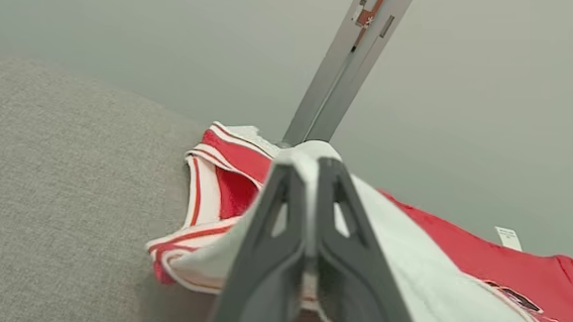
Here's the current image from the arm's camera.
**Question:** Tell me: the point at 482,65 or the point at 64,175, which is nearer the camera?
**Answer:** point at 64,175

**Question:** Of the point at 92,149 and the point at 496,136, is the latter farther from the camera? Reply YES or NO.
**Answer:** YES.

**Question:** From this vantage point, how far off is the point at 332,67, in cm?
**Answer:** 75.8

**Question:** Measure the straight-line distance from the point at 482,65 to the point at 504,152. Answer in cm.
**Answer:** 16.7

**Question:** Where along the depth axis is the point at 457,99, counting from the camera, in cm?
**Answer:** 78.0

